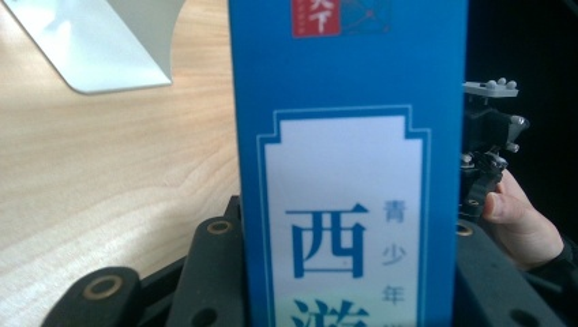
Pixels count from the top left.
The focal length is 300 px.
Q1. From where this photo was taken, how far away is the surface at column 154, row 52?
A1. 0.277 m

Q2. depth of the surface at column 134, row 57
A2. 0.266 m

Q3. Tell me which of the surface at column 184, row 194 and the surface at column 229, row 180 is more distant from the lens.
A3. the surface at column 229, row 180

Q4. Find the depth of the surface at column 271, row 181.
A4. 0.055 m

Q5. The surface at column 206, row 154 vs the surface at column 412, row 27: how much deeper into the scene is the first?
A5. 0.211 m

Q6. Find the distance between the surface at column 184, row 194 and the surface at column 271, row 181.
A6. 0.182 m

Q7. Between the surface at column 229, row 180 and the surface at column 154, row 52, how far is it?
A7. 0.142 m

Q8. The surface at column 412, row 27 and the surface at column 134, row 57: distance?
A8. 0.280 m

